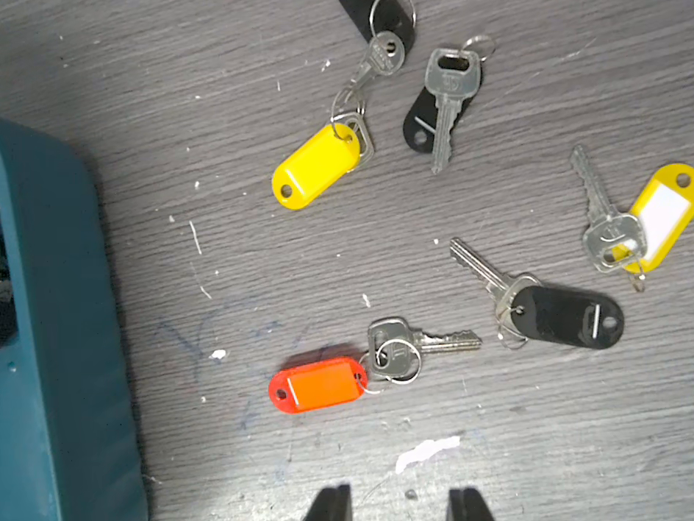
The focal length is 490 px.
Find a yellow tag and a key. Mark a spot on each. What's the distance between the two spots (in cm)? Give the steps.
Yellow tag: at (328, 156), depth: about 23.5 cm
Key: at (563, 315), depth: about 22.2 cm
Difference across the image: about 12.8 cm
Depth difference = 23.5 - 22.2 = 1.3 cm
Distance = sqrt(difference across the image^2 + depth difference^2) = sqrt(12.8^2 + 1.3^2) = 12.9 cm
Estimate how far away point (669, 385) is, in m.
0.22
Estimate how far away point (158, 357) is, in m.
0.26
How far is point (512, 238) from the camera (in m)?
0.23
